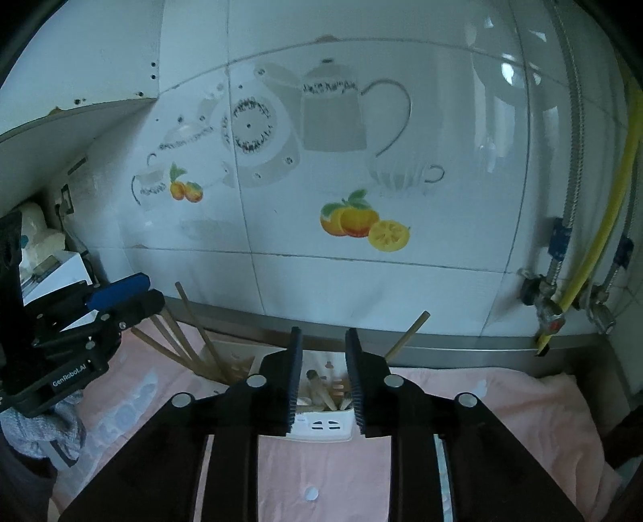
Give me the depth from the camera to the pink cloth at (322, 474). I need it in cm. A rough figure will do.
Estimated at 25 centimeters.
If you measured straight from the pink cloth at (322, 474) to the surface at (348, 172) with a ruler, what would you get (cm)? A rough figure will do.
Around 38 centimeters.
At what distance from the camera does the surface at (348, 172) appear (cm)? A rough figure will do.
24 centimeters, roughly.
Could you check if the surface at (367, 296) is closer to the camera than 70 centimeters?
yes
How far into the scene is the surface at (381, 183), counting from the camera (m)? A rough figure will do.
Around 0.24 meters.
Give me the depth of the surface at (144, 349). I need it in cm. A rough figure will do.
Its depth is about 45 centimeters.
